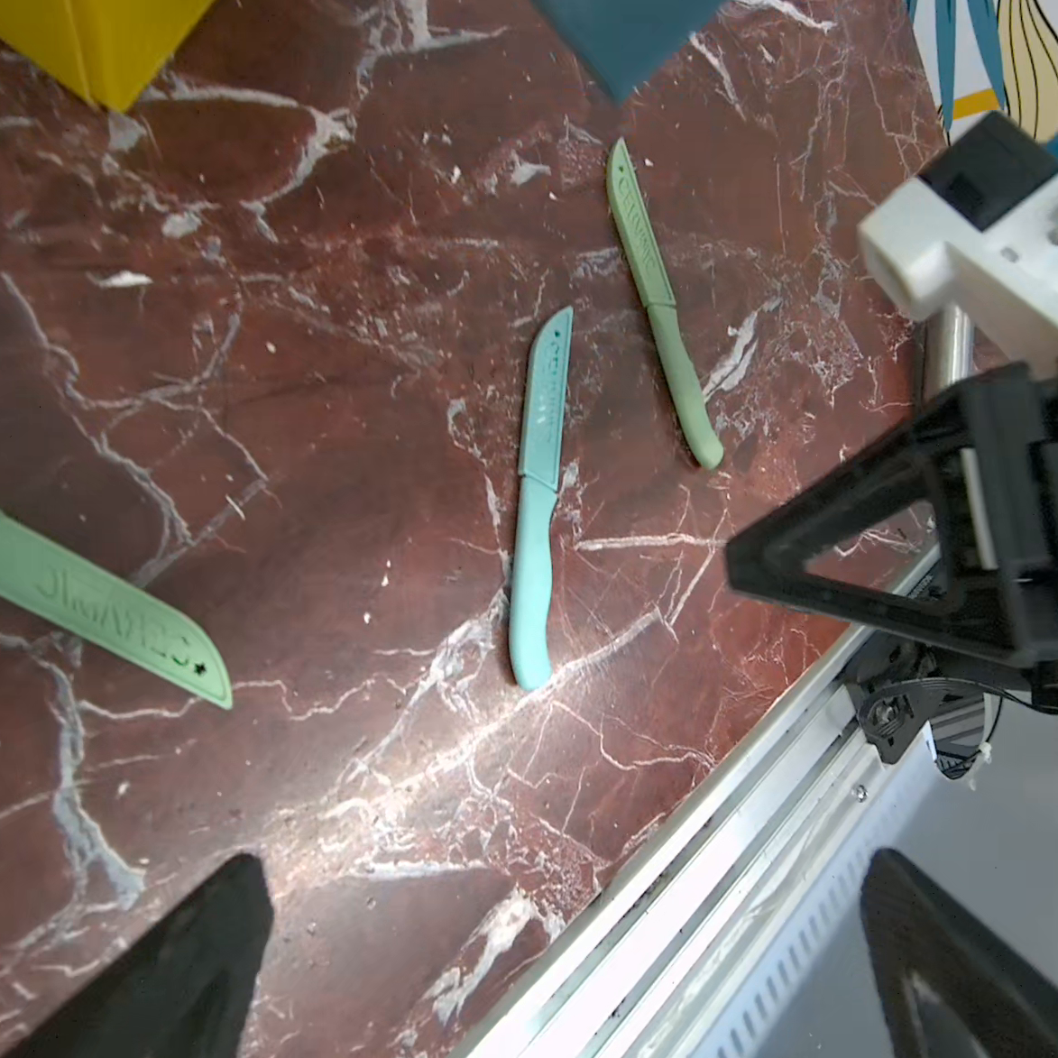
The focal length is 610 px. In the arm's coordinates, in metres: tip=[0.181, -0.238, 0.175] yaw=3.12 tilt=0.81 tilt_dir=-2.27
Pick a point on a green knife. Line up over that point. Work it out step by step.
Green knife: pixel (115, 620)
Where the gripper would land: (327, 725)
Error right in the picture ≈ -0.068 m
Error up in the picture ≈ 0.039 m
Picture right, in the arm's axes = (cos(yaw), sin(yaw)) = (cos(3.12), sin(3.12)) = (-1.000, 0.022)
Picture up, in the arm's axes = (-sin(yaw), cos(yaw)) = (-0.022, -1.000)
Move = error right · picture right + error up · picture up = -0.068 · (-1.000, 0.022) + 0.039 · (-0.022, -1.000) = (0.067, -0.040) m
Target = tip + move = (0.181, -0.238) + (0.067, -0.040) = (0.248, -0.278) m
Distance to move = √(0.067² + (-0.040)²) = 0.078 m
Lined up before moving (within 0.02 m)? 0.078 ≥ 0.02, so no
